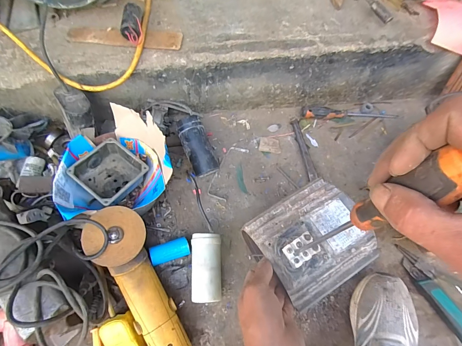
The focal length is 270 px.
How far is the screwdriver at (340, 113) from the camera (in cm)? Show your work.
Edge pixels: (300, 112), (397, 116)
Actual span across the view ≈ 23.9 cm
Span in the image = √((397 − 300)² + (116 − 112)²) = 97 px
Distance = focal length × actual span / span in the image = 270 × 23.9 / 97 = 66.5 cm
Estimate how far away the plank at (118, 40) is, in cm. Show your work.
Edge pixels: (67, 35), (182, 41)
Actual span across the view ≈ 21.7 cm
Span in the image = √((182 − 67)² + (41 − 35)²) = 115 px
Distance = focal length × actual span / span in the image = 270 × 21.7 / 115 = 50.9 cm
